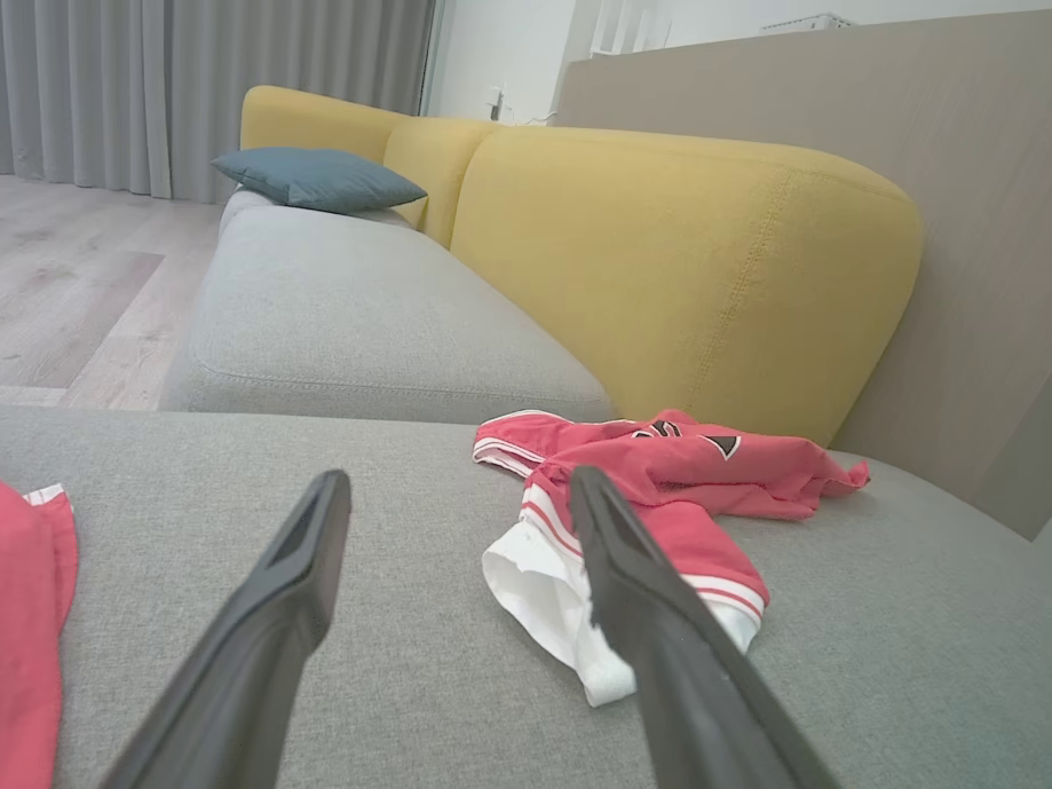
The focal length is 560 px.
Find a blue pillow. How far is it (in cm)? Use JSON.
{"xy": [311, 179], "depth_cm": 153.2}
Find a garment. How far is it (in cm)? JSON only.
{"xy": [693, 471], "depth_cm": 36.5}
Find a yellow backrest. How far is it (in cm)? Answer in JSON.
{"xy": [709, 259], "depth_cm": 66.7}
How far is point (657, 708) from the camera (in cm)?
6.8
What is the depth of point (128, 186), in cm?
310.9
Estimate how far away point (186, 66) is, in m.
2.948
